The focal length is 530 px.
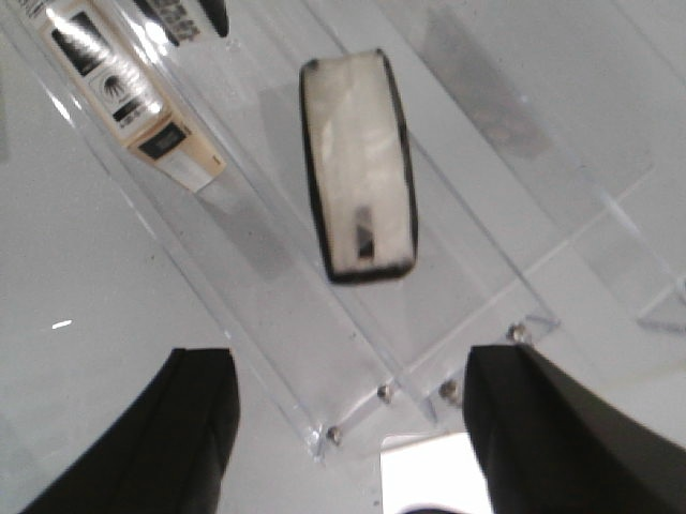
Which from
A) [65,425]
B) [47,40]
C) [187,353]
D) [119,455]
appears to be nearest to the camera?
[119,455]

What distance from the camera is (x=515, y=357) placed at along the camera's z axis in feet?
0.353

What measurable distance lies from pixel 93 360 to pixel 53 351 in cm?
2.2

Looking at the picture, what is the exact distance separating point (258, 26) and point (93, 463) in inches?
10.23

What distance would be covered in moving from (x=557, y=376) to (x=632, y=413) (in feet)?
0.711

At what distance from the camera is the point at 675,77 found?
289 millimetres

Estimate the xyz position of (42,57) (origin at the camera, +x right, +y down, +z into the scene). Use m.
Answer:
(-0.162, -0.102, 0.291)

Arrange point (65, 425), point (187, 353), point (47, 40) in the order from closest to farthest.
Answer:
point (187, 353) < point (47, 40) < point (65, 425)

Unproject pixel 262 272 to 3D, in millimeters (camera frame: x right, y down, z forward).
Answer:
(-41, 15, 280)

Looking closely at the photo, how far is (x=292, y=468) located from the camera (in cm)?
27.1

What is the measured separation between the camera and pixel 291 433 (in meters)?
0.272

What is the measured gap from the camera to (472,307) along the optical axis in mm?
278

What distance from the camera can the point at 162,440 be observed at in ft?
0.278

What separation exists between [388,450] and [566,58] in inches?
9.05

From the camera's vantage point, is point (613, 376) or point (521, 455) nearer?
point (521, 455)

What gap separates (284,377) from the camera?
10.82 inches

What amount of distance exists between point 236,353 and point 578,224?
0.193 meters

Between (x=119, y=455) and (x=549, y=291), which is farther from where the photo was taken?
(x=549, y=291)

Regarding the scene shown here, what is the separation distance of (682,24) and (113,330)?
13.76 inches

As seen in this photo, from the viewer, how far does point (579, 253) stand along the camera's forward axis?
11.03 inches

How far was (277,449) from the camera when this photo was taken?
272 mm

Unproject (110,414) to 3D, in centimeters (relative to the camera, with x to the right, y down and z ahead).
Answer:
(-11.7, 8.8, 27.3)

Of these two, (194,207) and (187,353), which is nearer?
(187,353)
